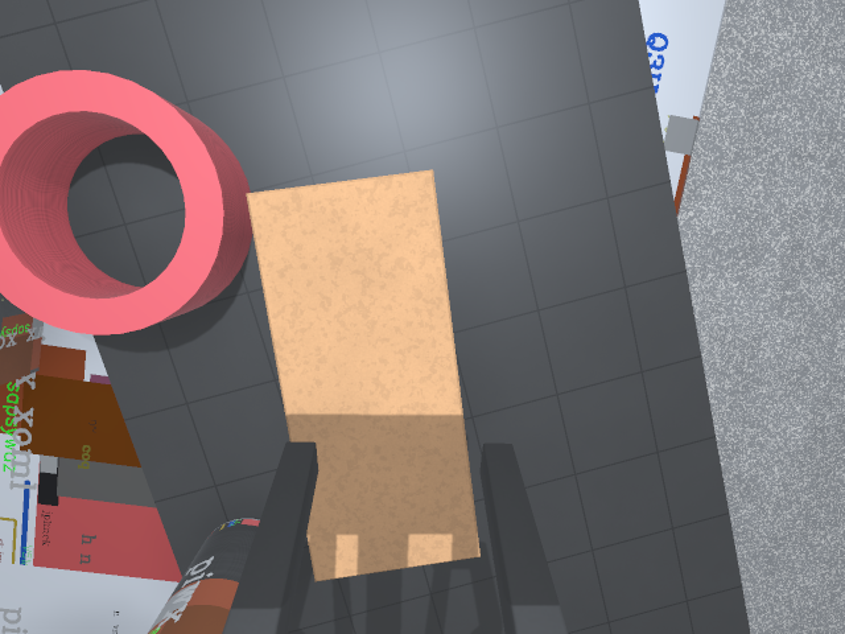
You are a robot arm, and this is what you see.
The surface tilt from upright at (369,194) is 90°.
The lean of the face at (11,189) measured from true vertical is 0°.
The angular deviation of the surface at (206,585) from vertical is 0°.
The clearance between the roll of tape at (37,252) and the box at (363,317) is 2.5 centimetres.
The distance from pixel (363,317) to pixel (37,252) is 16.5 centimetres.
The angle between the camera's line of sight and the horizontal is 81°.
